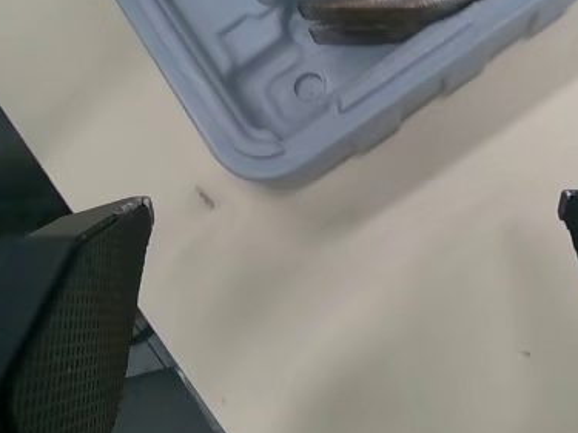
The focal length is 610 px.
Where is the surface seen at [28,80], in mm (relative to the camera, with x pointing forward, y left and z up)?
(177, 76, 39)

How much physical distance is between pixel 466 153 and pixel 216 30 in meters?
0.070

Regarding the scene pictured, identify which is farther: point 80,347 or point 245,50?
point 245,50

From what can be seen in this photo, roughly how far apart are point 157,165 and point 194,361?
50mm

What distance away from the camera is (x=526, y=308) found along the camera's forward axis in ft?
0.430

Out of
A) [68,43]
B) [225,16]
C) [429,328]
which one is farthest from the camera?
[68,43]

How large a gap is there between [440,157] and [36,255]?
9.5cm

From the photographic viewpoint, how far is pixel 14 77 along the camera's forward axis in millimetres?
179

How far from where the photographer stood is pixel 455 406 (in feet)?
0.430

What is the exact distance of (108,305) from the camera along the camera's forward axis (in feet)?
0.278

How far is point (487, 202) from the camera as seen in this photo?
0.137m

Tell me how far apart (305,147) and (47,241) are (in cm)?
6.9

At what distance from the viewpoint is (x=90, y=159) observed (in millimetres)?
165

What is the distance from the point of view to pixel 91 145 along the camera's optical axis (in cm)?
16.6

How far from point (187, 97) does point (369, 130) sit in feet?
0.145

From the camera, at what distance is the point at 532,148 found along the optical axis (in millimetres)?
137

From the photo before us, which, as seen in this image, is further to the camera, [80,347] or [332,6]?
[332,6]

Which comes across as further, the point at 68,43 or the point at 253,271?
the point at 68,43

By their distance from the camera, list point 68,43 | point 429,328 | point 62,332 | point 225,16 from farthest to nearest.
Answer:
point 68,43 > point 225,16 > point 429,328 > point 62,332

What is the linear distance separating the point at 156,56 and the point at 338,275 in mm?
70

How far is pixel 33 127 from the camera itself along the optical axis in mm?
173

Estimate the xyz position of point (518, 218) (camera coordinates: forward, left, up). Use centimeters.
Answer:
(13.5, -5.1, 0.0)

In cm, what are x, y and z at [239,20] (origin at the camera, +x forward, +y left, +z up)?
(15.5, 1.3, 5.0)
